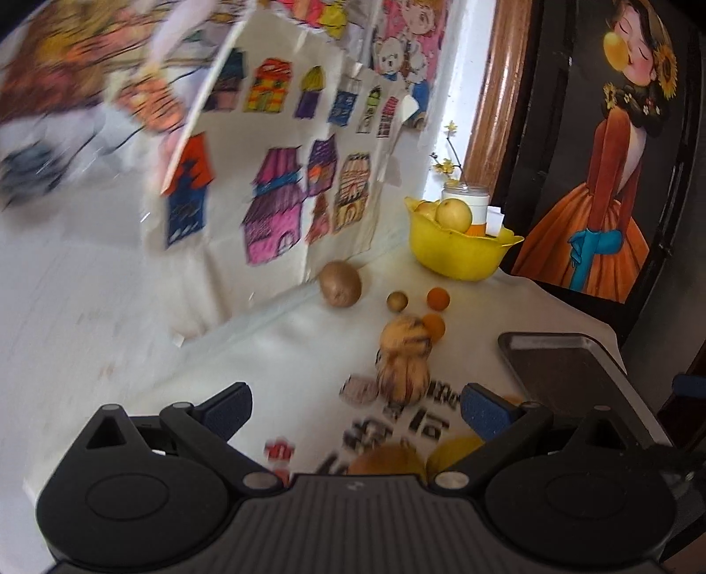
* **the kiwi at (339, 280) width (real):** 5 cm
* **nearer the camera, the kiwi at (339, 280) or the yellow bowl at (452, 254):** the kiwi
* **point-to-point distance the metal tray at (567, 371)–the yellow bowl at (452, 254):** 25 cm
